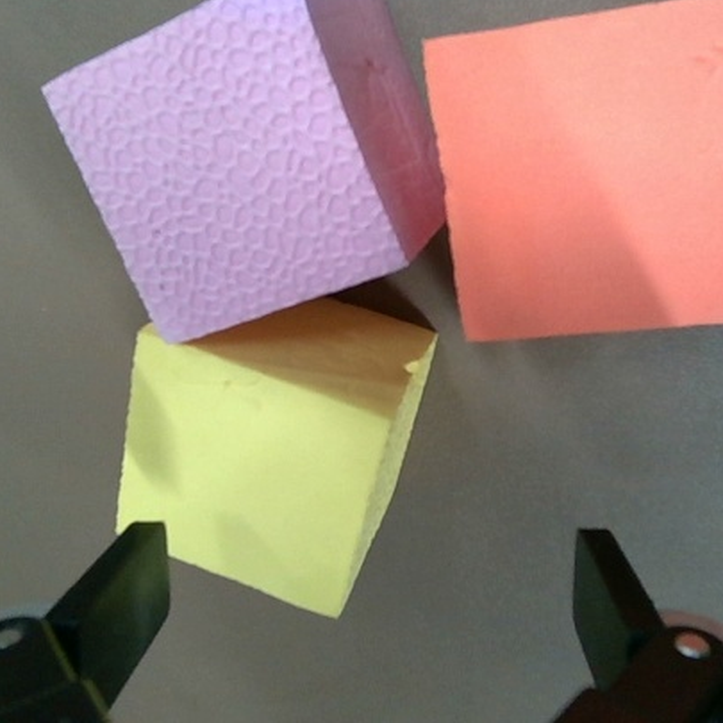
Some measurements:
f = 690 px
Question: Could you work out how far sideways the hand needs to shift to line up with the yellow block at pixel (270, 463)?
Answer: left 0.024 meters

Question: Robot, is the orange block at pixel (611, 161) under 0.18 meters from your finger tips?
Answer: yep

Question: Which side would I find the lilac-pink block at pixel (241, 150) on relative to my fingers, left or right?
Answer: left

